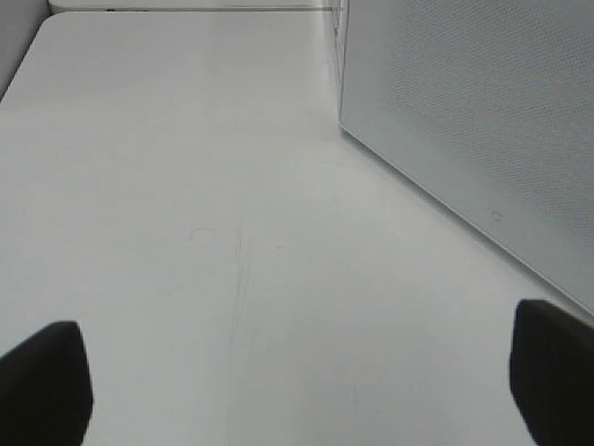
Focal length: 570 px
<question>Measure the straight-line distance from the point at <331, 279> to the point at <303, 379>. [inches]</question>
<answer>3.4</answer>
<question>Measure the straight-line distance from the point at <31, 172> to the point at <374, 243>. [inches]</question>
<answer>12.6</answer>
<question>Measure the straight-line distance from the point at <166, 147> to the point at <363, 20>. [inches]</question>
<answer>8.8</answer>
